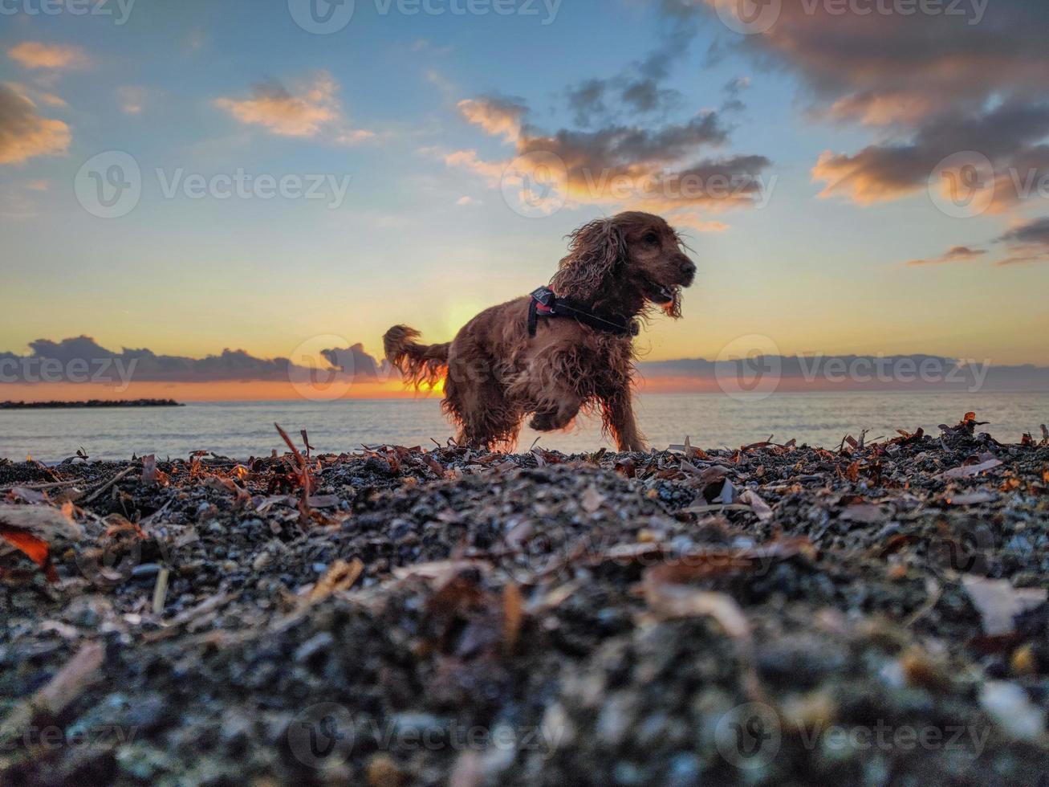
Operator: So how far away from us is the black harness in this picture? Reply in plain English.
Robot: Depth: 173.5 centimetres.
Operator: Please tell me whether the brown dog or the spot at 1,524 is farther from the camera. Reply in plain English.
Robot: Farther: the brown dog
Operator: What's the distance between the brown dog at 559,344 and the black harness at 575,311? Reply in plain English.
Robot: Around 8.5 centimetres, point to point.
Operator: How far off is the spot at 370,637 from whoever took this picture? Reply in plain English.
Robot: The camera is 58.3 centimetres from the spot at 370,637.
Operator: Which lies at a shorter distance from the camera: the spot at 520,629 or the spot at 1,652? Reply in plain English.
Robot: The spot at 520,629, I think.
